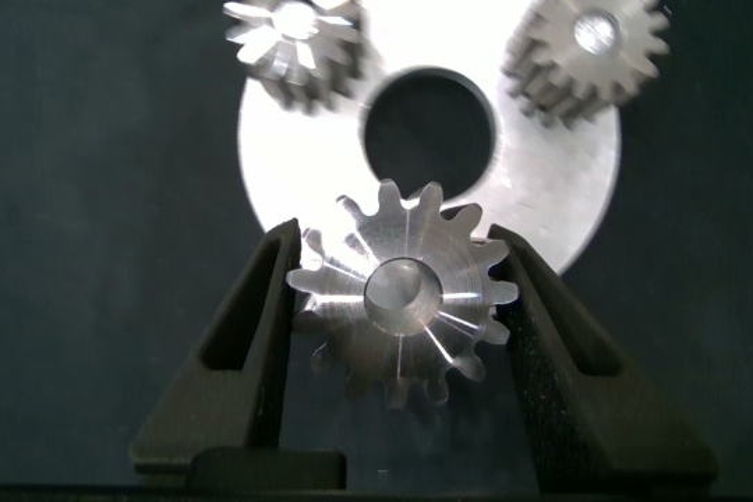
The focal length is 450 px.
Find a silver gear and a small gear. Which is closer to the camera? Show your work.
Silver gear: at (426, 292), depth: about 9.6 cm
Small gear: at (297, 36), depth: about 13.4 cm
Comparison: 9.6 < 13.4
Closer: silver gear
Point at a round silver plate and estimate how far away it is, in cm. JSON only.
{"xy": [543, 188], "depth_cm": 16.5}
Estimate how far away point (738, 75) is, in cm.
17.4
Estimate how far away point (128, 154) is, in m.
0.176
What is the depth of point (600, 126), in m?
0.166
